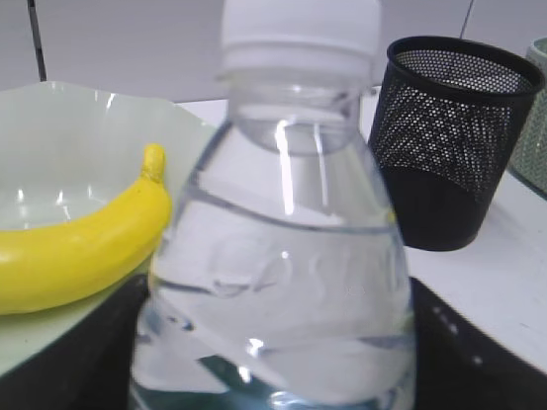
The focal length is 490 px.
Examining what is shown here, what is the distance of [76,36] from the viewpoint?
0.351m

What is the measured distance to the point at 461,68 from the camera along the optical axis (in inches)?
11.66

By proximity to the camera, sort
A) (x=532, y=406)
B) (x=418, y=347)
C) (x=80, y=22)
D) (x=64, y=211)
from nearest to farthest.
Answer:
1. (x=532, y=406)
2. (x=418, y=347)
3. (x=64, y=211)
4. (x=80, y=22)

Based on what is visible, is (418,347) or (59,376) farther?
(418,347)

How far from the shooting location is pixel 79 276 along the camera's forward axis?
0.211 metres

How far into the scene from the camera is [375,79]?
1.530ft

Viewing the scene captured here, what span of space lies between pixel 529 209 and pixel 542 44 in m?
0.118

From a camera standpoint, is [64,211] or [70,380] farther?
[64,211]

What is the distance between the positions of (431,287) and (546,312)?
0.188ft

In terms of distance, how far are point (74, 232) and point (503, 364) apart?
0.185 metres

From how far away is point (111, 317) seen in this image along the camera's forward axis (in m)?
0.095

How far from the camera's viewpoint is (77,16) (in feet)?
1.127

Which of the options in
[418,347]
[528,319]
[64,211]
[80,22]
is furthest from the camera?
[80,22]

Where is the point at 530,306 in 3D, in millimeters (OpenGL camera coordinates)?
(133, -52, -260)

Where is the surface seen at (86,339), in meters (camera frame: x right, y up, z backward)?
(-0.033, -0.024, -0.087)

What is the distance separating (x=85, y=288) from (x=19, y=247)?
33 mm

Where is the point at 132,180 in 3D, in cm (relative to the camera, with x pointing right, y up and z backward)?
(-8.2, 1.4, -28.1)

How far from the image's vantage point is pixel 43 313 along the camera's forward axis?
220 mm

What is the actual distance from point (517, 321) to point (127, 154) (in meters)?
0.228

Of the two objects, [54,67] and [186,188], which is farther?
[54,67]

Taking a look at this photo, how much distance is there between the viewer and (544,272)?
0.283m

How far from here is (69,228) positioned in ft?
0.717
